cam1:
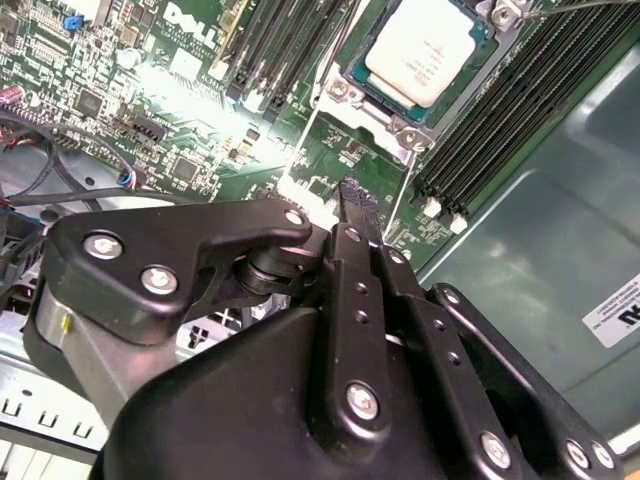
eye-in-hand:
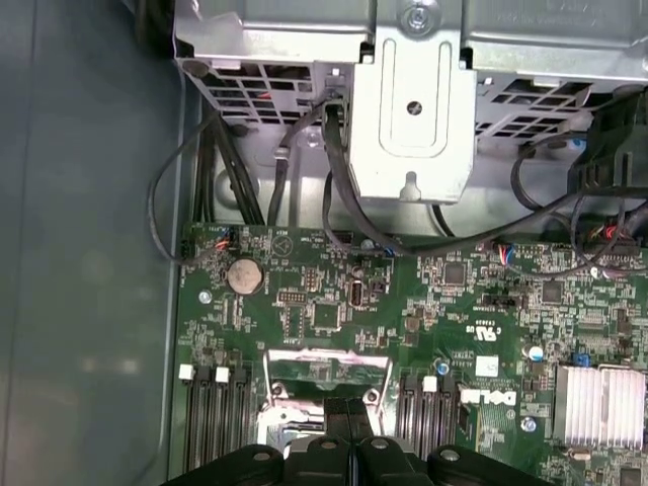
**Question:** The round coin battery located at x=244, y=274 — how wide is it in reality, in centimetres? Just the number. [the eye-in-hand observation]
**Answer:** 2.1

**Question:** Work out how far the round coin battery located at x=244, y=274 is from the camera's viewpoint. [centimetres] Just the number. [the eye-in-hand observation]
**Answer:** 23.2

